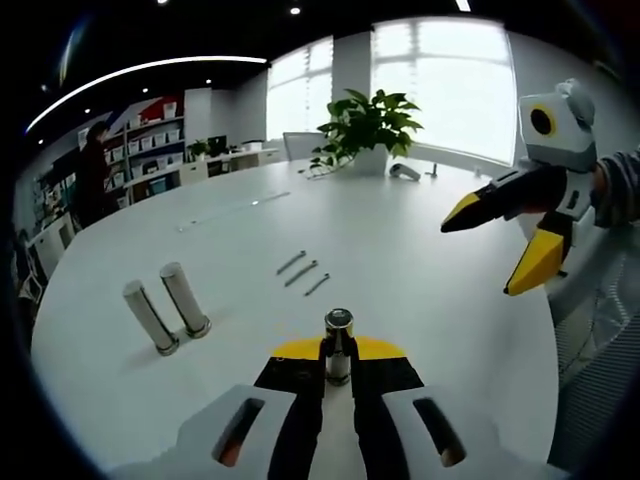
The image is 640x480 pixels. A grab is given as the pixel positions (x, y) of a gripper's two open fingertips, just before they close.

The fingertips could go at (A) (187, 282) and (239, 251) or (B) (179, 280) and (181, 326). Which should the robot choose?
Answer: B

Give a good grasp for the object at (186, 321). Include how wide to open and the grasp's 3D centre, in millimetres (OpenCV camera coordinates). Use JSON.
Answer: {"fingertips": [[163, 309], [204, 288]], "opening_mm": 42, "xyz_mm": [-121, 44, 136]}

